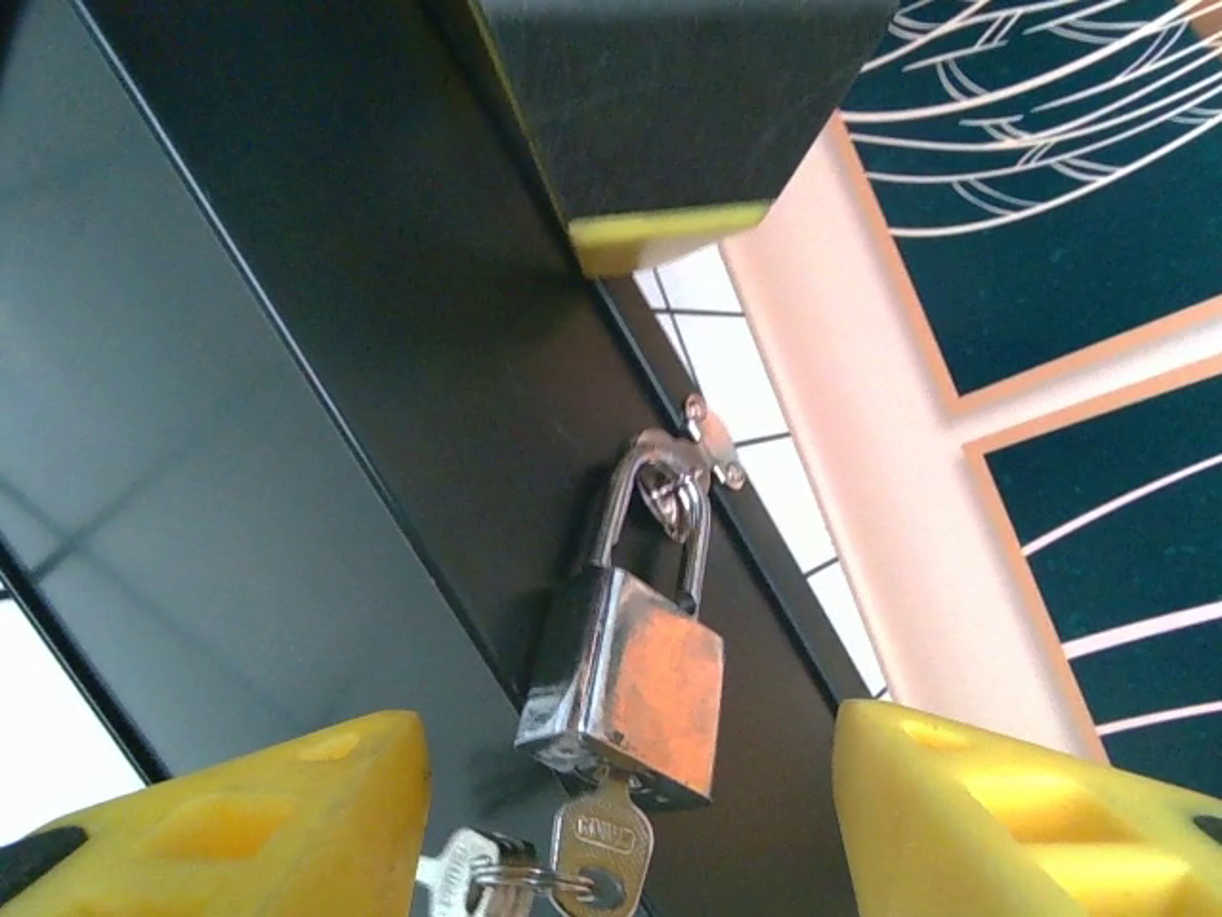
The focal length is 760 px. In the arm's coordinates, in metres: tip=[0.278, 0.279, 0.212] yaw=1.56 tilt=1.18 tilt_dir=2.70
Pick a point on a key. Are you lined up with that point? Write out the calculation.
Key: at (600, 830)
Spot straight below the gripper: (571, 755)
Offset right in the image ≈ 0.011 m
Offset up in the image ≈ -0.008 m
Image right, in the arm's axes = (cos(yaw), sin(yaw)) = (cos(1.56), sin(1.56)) = (0.011, 1.000)
Image up, in the arm's axes = (-sin(yaw), cos(yaw)) = (-1.000, 0.011)
Move = offset right × image right + offset up × image up = 0.011 × (0.011, 1.000) + (-0.008) × (-1.000, 0.011) = (0.008, 0.011) m
Target = tip + move = (0.278, 0.279) + (0.008, 0.011) = (0.286, 0.290) m
Distance to move = √(0.008² + 0.011²) = 0.014 m
Lined up (within 0.02 m)? 0.014 < 0.02, so yes
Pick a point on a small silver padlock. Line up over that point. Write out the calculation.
Small silver padlock: at (625, 692)
Spot straight below the gripper: (571, 755)
Offset right in the image ≈ 0.008 m
Offset up in the image ≈ 0.009 m
Image right, in the arm's axes = (cos(yaw), sin(yaw)) = (cos(1.56), sin(1.56)) = (0.011, 1.000)
Image up, in the arm's axes = (-sin(yaw), cos(yaw)) = (-1.000, 0.011)
Move = offset right × image right + offset up × image up = 0.008 × (0.011, 1.000) + 0.009 × (-1.000, 0.011) = (-0.009, 0.008) m
Target = tip + move = (0.278, 0.279) + (-0.009, 0.008) = (0.269, 0.287) m
Distance to move = √((-0.009)² + 0.008²) = 0.012 m
Lined up before the move (within 0.02 m)? 0.012 < 0.02, so yes
